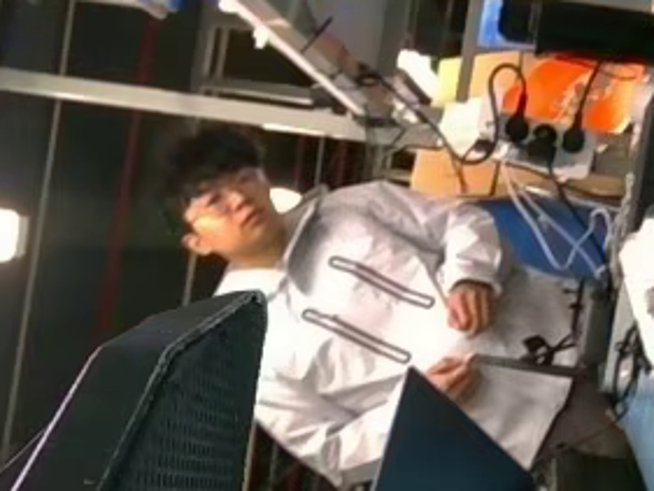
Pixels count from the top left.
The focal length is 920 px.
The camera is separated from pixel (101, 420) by 73 millimetres.
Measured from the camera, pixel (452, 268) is 1416 millimetres away.
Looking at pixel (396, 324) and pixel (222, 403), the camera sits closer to pixel (222, 403).
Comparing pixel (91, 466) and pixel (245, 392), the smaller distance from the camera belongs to pixel (91, 466).
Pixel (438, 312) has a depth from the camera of 1455 millimetres.
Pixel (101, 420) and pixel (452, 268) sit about 1360 millimetres from each other.
